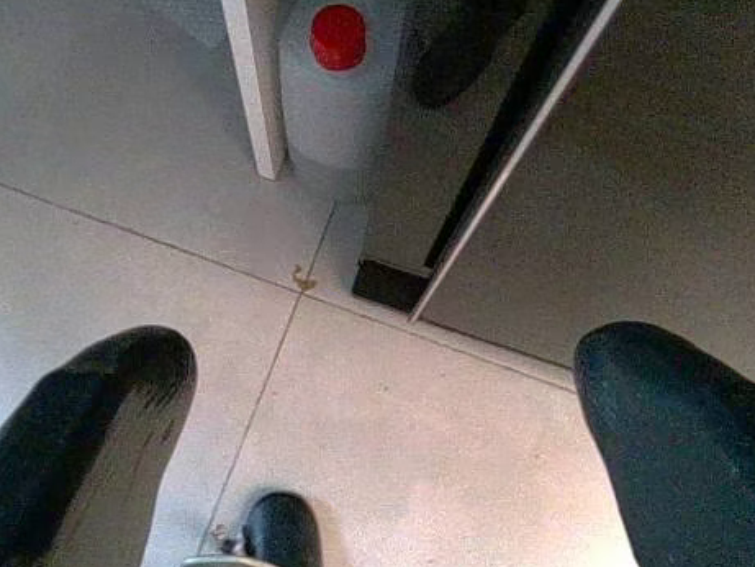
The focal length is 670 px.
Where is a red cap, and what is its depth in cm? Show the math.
Pixel: (336, 31)
Endpoints: (310, 37), (364, 37)
Span in pixels = 364 - 310 = 54 px
Actual span ~ 3.8 cm
Distance from the camera = focal length * actual span / span in pixels = 670 * 3.8 / 54 = 47.1 cm
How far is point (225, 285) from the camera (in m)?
0.67
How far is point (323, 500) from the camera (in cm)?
62.4
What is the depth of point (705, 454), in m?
0.07
